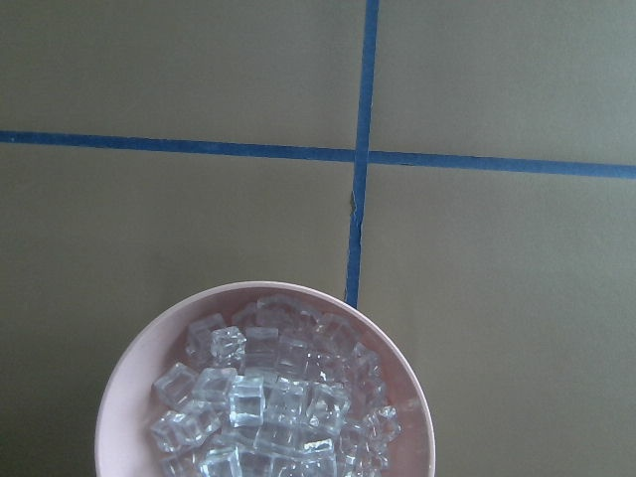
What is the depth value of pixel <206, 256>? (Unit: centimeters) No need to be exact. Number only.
37
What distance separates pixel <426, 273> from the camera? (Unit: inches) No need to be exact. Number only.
14
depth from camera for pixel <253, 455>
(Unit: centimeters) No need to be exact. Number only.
30
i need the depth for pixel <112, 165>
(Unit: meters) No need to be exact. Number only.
0.38
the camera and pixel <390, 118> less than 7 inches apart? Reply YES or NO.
NO
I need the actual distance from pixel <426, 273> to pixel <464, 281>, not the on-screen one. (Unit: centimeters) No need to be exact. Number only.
3
